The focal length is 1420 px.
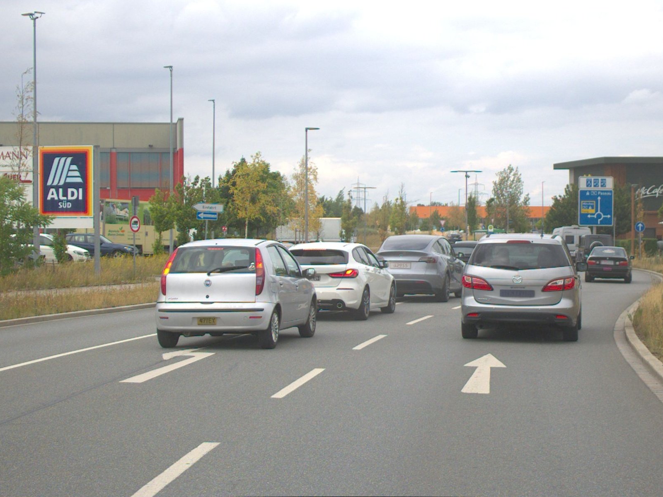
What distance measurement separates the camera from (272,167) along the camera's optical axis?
6643 cm

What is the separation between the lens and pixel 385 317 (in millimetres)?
26935

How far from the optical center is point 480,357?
18352 mm

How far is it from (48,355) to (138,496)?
1079cm

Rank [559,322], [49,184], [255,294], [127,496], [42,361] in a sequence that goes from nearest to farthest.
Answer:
[127,496] < [42,361] < [255,294] < [559,322] < [49,184]

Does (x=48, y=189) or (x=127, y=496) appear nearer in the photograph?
(x=127, y=496)

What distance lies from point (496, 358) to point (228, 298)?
3.55 meters

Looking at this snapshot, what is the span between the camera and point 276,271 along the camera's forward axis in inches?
733

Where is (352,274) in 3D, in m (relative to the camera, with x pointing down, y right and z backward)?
(0.47, 0.38, -25.52)

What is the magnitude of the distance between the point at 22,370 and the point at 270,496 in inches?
329

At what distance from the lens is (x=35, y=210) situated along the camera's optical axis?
40.7 metres

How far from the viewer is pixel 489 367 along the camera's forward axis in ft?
55.6

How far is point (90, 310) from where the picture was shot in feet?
97.8

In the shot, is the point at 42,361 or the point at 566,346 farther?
the point at 566,346

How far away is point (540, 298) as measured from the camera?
797 inches

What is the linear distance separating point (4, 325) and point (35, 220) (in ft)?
51.5

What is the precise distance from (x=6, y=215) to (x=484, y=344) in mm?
22614

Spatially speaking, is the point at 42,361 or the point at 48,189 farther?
the point at 48,189

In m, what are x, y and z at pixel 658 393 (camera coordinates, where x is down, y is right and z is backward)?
(1.45, 3.29, -14.29)

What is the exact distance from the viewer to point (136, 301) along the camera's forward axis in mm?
32645

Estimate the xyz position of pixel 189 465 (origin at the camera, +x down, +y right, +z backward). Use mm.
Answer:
(1422, -933, -9372)

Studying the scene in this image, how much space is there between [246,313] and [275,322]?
1.35 ft

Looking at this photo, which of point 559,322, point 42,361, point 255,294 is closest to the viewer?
point 42,361
